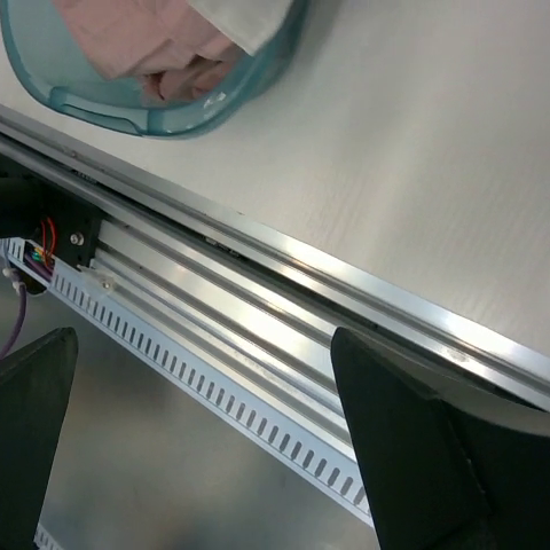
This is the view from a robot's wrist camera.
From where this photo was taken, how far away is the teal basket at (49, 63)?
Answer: The teal basket at (49, 63) sits 34.5 centimetres from the camera.
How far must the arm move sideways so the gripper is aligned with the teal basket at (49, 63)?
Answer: To line the gripper up with the teal basket at (49, 63), it needs to move 12.0 centimetres left.
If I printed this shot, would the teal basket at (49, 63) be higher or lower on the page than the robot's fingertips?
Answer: The teal basket at (49, 63) is higher in the shot.
